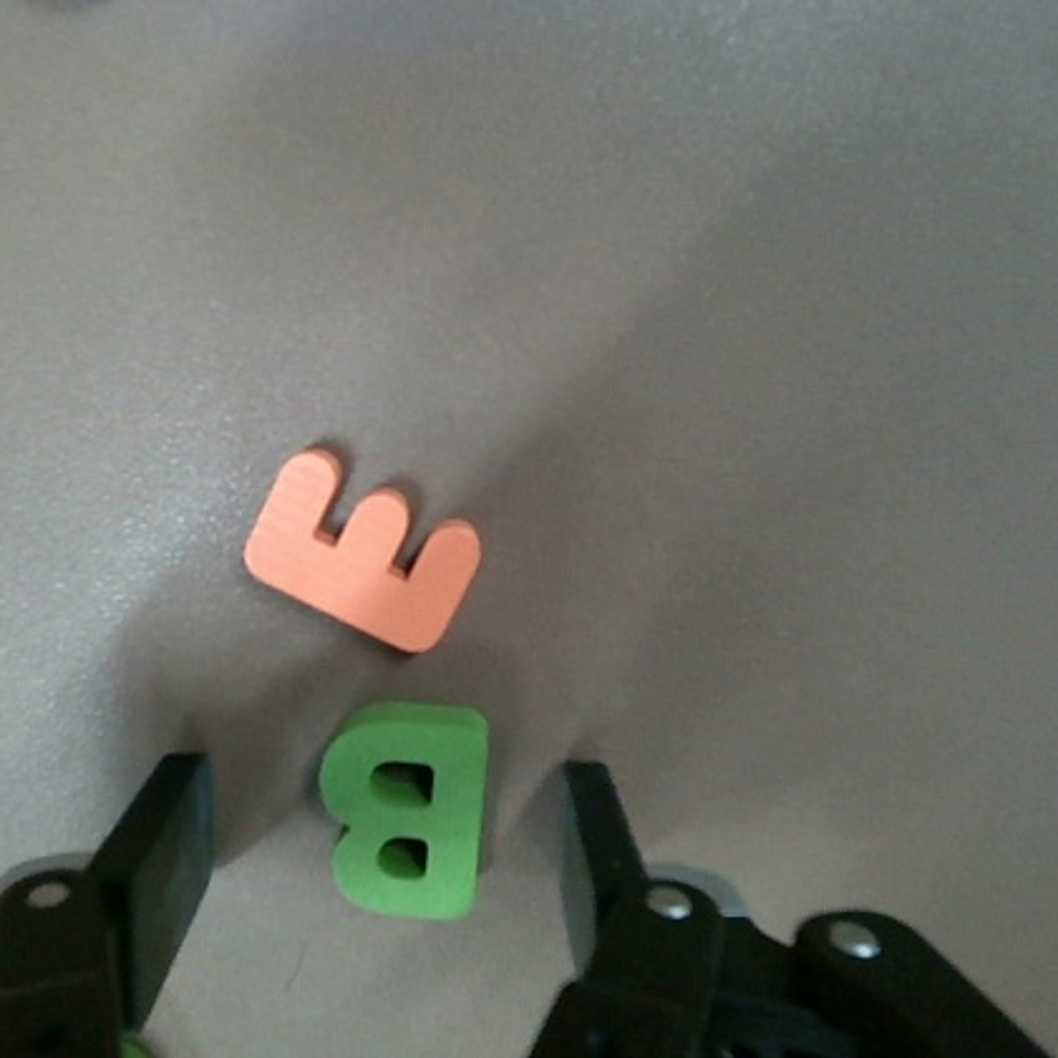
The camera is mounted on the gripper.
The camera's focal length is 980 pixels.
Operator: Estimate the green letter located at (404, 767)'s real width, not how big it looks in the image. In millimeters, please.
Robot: It measures about 24 mm.
